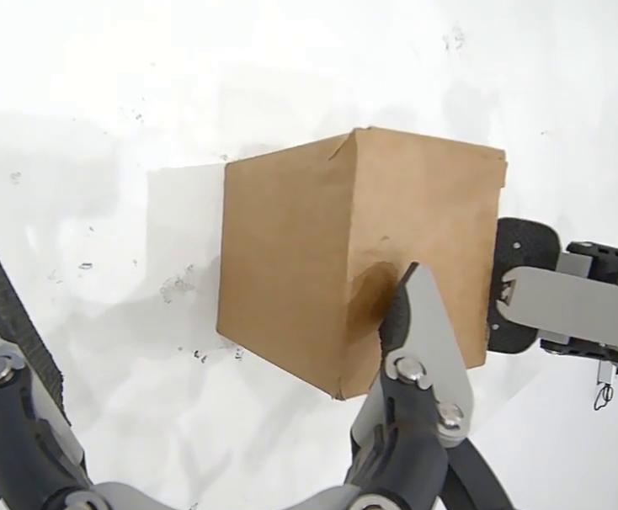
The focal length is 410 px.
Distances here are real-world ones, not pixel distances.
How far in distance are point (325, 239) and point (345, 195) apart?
0.01m

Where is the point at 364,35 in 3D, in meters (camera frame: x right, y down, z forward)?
(0.031, -0.123, 0.234)

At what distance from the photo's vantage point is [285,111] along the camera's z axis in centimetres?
20.1

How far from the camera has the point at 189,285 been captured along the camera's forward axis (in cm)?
17.2

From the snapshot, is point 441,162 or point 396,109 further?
point 396,109

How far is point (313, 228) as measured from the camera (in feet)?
0.43

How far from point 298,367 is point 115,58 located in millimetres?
137

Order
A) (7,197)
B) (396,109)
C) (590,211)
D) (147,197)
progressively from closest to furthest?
1. (7,197)
2. (147,197)
3. (396,109)
4. (590,211)

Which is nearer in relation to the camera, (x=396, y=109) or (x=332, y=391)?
(x=332, y=391)

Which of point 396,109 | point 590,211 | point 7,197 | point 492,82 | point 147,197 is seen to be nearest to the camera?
point 7,197

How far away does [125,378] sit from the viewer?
15.5 cm

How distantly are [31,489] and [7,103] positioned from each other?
0.13 meters

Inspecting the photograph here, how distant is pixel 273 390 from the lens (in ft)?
0.67

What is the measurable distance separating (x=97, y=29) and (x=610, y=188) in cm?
51.3

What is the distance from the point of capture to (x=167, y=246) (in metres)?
0.16

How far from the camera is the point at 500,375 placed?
0.35 metres

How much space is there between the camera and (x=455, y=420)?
0.295ft

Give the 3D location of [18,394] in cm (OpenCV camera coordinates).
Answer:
(-5.2, 2.6, 6.4)

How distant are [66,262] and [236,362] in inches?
3.58

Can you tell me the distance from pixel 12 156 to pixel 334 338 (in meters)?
0.13

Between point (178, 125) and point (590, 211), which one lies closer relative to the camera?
point (178, 125)

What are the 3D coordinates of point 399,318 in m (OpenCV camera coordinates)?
(0.023, 0.017, 0.113)

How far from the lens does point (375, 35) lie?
9.43 inches
